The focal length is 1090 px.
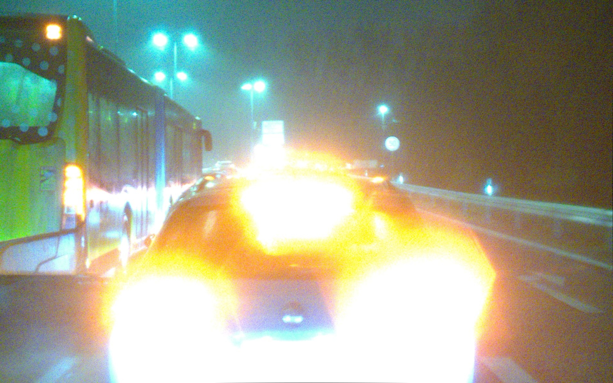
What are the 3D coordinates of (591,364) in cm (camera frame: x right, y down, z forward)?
(227, 139, 867)

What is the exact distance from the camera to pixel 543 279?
15.2 meters

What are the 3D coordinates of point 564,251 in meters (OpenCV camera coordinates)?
(4.79, 1.17, 20.16)

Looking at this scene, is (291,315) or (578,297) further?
(578,297)

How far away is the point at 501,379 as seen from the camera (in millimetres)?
7965

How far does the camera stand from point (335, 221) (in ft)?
16.3

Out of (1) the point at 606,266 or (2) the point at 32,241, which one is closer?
(2) the point at 32,241

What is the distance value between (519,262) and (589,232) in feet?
24.8

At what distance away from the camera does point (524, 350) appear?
9319 mm

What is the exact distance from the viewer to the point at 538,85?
38.2 metres

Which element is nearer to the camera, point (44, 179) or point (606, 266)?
point (44, 179)

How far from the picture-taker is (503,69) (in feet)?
150

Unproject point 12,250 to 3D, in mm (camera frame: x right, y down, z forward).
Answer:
(-2885, 617, 10810)

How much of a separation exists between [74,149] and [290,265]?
6.43 metres

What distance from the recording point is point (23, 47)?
10.8 m

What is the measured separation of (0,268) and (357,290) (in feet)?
22.6

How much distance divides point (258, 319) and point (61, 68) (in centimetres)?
674

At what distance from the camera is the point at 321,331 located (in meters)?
4.71

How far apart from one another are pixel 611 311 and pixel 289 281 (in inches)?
318

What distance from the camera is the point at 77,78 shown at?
426 inches

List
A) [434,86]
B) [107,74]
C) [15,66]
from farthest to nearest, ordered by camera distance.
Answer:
[434,86] → [107,74] → [15,66]

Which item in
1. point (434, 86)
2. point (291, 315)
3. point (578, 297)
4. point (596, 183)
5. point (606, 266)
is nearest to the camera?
point (291, 315)

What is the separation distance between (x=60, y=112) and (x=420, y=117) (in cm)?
6379
